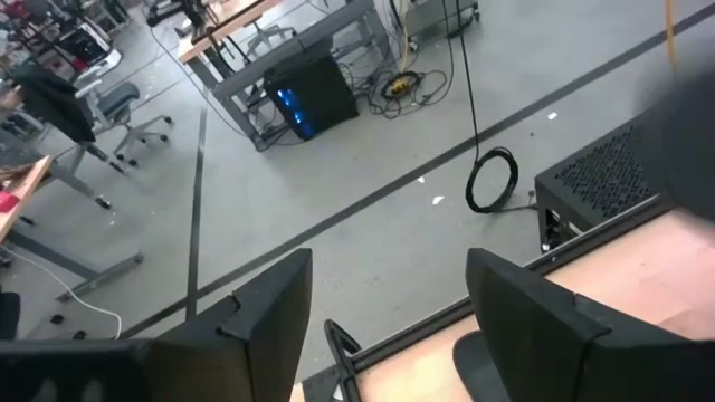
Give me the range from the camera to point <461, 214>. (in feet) roughly 5.5 ft
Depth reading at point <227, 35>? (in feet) roughly 7.2 ft
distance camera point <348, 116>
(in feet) roughly 8.4 ft
